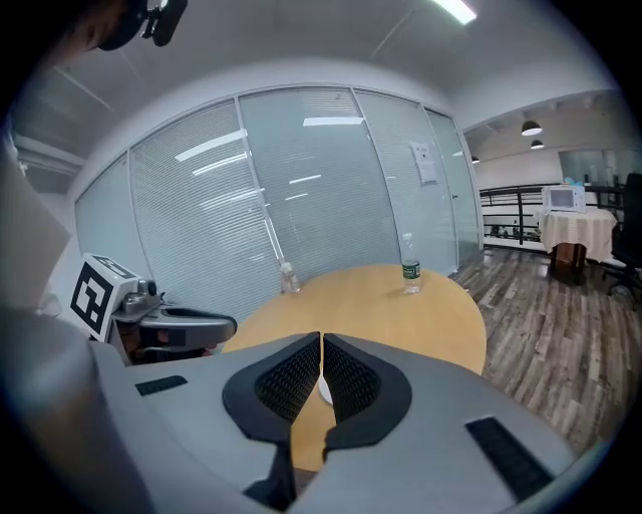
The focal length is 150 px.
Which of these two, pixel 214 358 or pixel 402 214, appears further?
pixel 402 214

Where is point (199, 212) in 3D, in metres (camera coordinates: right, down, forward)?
(-0.870, -0.323, 0.868)

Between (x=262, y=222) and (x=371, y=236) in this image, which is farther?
(x=371, y=236)

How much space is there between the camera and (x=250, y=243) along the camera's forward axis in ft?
3.305

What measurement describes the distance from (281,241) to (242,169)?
1.967 ft

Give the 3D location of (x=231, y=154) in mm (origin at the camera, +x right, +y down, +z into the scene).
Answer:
(-660, -749, 866)

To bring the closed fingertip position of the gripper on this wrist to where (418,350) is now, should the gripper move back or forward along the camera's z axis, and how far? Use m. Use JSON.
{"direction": "forward", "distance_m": 0.190}

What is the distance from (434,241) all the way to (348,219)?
114.4 cm

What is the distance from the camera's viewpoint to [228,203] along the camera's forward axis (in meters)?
0.921

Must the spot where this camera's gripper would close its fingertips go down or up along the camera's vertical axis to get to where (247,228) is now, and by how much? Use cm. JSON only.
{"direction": "up", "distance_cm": 26.2}

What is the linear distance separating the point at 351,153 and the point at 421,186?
859 mm

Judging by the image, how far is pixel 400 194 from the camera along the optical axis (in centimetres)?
129.2

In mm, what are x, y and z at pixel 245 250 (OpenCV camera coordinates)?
(-551, -55, 1004)

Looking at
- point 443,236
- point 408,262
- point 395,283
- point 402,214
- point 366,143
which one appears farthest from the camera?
point 443,236

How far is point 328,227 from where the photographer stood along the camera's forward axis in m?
1.148

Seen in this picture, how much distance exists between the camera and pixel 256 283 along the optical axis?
3.467 feet

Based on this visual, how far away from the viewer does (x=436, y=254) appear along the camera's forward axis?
155.8 centimetres

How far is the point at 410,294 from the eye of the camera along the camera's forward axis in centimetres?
52.4

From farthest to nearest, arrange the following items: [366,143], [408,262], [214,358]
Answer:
[366,143], [408,262], [214,358]

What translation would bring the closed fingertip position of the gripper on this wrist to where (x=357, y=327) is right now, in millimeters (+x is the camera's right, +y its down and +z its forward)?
(118, 170, 348)

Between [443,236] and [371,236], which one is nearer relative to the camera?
[371,236]

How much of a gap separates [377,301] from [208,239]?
44.20 inches

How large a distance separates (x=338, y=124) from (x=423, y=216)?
122.4cm

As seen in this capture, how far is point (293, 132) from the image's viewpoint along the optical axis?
3.140ft

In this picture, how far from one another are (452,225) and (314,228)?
182.8 centimetres

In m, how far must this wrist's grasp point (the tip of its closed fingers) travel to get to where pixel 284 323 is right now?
0.560

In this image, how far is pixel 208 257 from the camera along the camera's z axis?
93.1 cm
